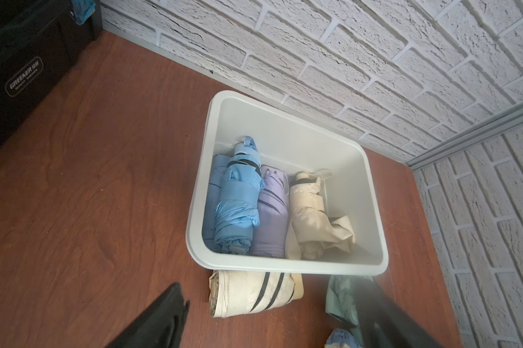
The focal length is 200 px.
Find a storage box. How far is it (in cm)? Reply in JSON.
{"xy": [298, 146], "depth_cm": 38.3}
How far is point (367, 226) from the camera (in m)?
0.341
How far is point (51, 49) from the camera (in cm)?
27.8
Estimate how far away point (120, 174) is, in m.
0.314
